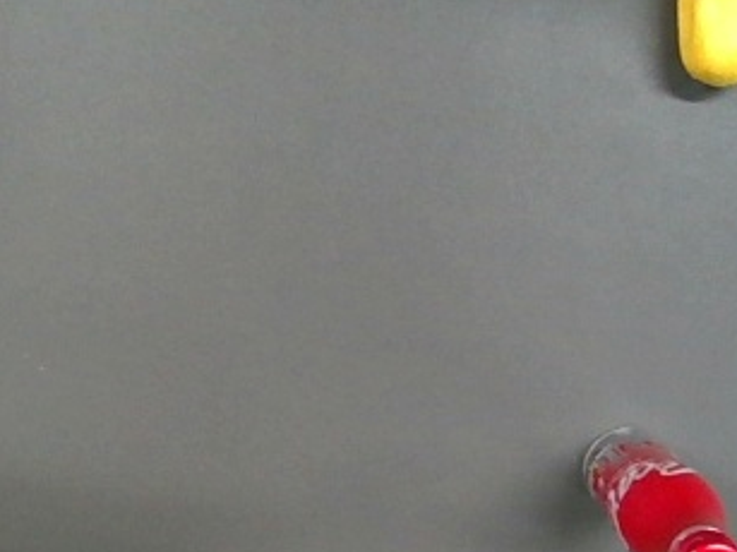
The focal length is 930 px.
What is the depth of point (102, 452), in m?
0.592
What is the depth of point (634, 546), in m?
0.445
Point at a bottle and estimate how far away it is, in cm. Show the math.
Position in the image: (663, 505)
Edge pixels: (630, 551), (702, 480)
Apparent size = sqrt((702 - 630)^2 + (551 - 480)^2) = 101 px
Real size ≈ 4.8 cm
Depth = focal length * real size / apparent size = 930 * 4.8 / 101 = 44.2 cm
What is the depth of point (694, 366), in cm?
54.8
